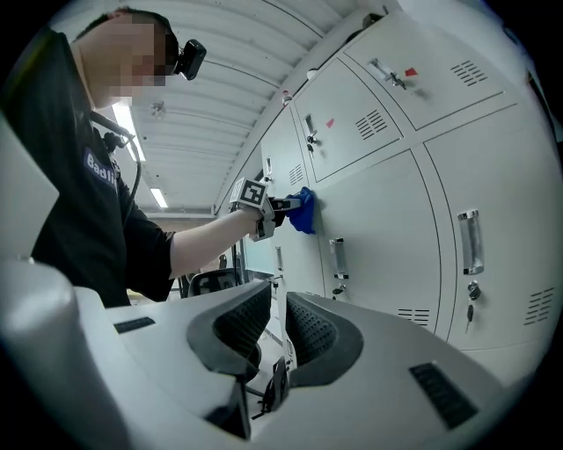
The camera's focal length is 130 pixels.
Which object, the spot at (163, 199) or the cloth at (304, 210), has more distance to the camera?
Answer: The spot at (163, 199).
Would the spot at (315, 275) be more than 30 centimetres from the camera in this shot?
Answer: Yes.
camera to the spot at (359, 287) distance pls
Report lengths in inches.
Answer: 10.8 inches.
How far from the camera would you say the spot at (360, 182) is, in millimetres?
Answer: 286 millimetres.
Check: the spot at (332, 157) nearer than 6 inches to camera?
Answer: No.
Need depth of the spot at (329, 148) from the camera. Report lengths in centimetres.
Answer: 35.9 centimetres.
